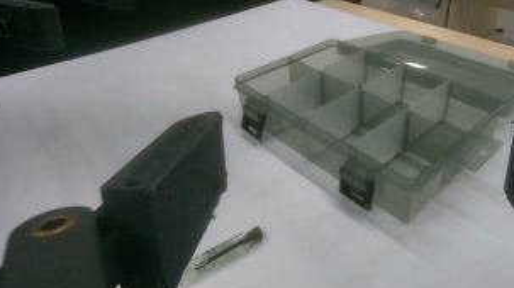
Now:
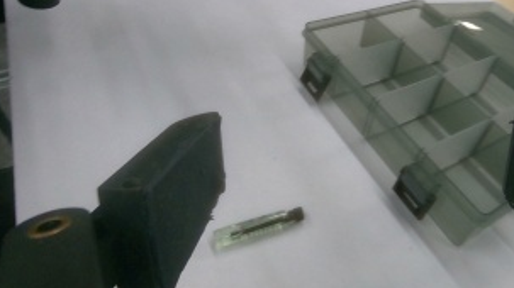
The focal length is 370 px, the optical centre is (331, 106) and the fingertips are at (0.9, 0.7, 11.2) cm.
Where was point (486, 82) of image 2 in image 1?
[404, 90]
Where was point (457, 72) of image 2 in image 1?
[372, 83]
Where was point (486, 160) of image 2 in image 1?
[419, 149]
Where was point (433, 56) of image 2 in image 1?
[357, 81]
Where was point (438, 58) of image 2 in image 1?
[362, 82]
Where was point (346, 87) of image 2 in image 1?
[282, 120]
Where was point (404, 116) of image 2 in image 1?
[338, 130]
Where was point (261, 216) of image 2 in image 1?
[223, 243]
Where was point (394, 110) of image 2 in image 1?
[324, 124]
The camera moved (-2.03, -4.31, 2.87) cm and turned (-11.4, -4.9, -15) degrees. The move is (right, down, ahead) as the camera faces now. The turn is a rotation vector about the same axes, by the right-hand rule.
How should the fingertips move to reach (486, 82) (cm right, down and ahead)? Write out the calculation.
In image 1: (404, 90)
Lens distortion: small
Corrected for the turn = (404, 90) rotated by (11.4, 4.9, 15) degrees = (451, 39)
Disparity in y = 39 - 82 = -43 px
Pixels from centre = 39 - 106 = -67 px
Depth = (focal length · move down - pixels from centre · move ahead) / disparity = (370 · (-4.31) - (-67) · 2.87) / (-43) = (-1594.7 - (-192.29)) / (-43) = -1402.41 / (-43) = 32.6 cm
Right of the camera = (x - centre x) · depth / focal length = (486 - 331) · 32.6 / 370 = 13.7 cm
Down from the camera = (y - centre y) · depth / focal length = (82 - 106) · 32.6 / 370 = -2.1 cm
From the fingertips = (right, down, depth) - fingertips = (13.7, -2.1, 32.6) - (0.9, 0.7, 11.2) = (12.8, -2.8, 21.4) cm
Between the fingers? no
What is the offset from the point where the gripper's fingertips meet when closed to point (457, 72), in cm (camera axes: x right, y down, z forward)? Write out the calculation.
In image 1: (372, 83)
Lens distortion: small
Corrected for the turn = (372, 83) rotated by (11.4, 4.9, 15) degrees = (421, 23)
Disparity in y = 23 - 72 = -49 px
Pixels from centre = 23 - 106 = -83 px
Depth = (focal length · move down - pixels from centre · move ahead) / disparity = (370 · (-4.31) - (-83) · 2.87) / (-49) = (-1594.7 - (-238.21)) / (-49) = -1356.49 / (-49) = 27.7 cm
Right of the camera = (x - centre x) · depth / focal length = (457 - 331) · 27.7 / 370 = 9.4 cm
Down from the camera = (y - centre y) · depth / focal length = (72 - 106) · 27.7 / 370 = -2.5 cm
From the fingertips = (right, down, depth) - fingertips = (9.4, -2.5, 27.7) - (0.9, 0.7, 11.2) = (8.5, -3.2, 16.5) cm
Between the fingers? no
